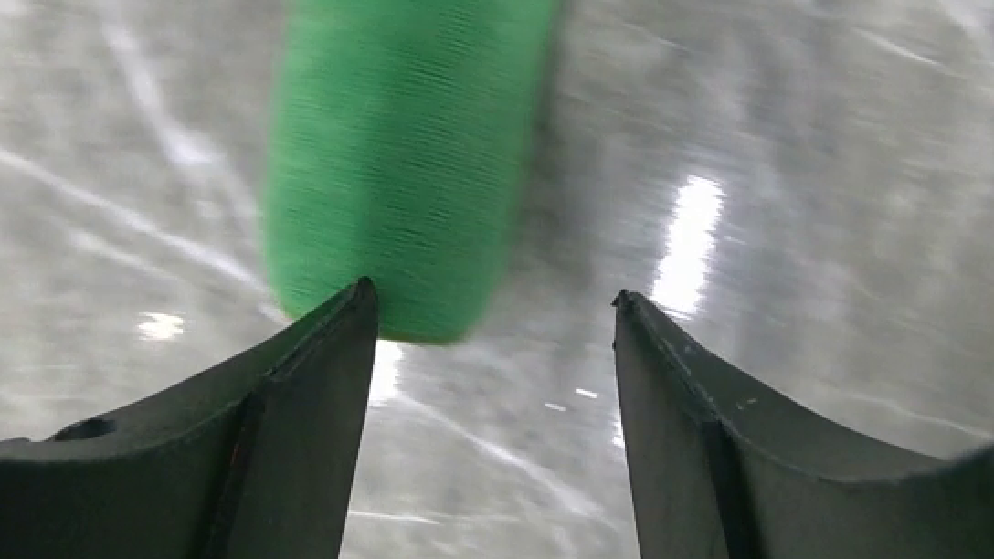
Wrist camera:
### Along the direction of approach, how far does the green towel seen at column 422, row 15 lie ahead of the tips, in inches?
1.9 inches

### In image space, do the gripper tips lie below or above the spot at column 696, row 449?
above

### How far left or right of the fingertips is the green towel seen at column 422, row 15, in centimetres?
1.6 centimetres to the left

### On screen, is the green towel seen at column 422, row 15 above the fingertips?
yes

